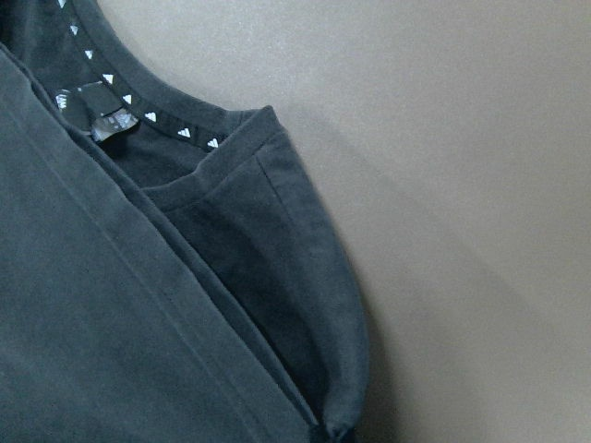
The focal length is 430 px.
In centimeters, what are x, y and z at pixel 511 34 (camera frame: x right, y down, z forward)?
(10.1, -8.8, 20.1)

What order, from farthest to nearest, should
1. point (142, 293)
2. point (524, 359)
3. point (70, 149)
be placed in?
point (70, 149) > point (142, 293) > point (524, 359)

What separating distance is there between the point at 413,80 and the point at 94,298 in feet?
0.63

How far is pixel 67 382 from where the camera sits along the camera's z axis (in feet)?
0.70

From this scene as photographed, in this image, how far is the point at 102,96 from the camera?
0.24m

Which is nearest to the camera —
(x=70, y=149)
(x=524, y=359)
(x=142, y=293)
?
(x=524, y=359)

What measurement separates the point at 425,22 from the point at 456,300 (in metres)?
0.14

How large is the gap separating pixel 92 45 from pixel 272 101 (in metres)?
0.11

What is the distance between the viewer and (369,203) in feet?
0.68

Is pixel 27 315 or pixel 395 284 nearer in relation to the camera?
pixel 395 284

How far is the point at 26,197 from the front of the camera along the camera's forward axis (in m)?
0.23

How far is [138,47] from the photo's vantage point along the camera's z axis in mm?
241

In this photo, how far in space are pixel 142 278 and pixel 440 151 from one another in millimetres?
155

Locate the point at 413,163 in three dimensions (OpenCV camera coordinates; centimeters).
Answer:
(5.6, -2.7, 20.4)

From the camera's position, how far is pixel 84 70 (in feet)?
0.80

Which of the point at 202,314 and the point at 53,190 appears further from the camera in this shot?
the point at 53,190

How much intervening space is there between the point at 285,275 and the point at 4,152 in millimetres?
177

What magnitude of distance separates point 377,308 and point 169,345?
0.10 m

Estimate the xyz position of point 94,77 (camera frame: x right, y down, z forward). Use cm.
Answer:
(-11.4, -8.1, 24.1)

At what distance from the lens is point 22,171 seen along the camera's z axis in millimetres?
237

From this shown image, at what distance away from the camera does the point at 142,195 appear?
0.716ft

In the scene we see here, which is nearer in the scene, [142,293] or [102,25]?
[142,293]

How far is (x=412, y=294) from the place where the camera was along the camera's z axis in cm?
19.8
